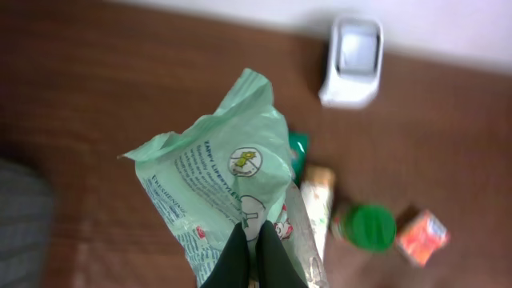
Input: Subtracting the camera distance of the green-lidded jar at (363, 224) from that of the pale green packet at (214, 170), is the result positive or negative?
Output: Negative
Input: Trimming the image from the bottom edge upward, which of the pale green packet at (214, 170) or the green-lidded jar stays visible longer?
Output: The pale green packet
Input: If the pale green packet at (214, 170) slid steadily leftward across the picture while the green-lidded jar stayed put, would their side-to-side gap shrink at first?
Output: No
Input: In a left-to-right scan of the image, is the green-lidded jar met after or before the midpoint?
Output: After
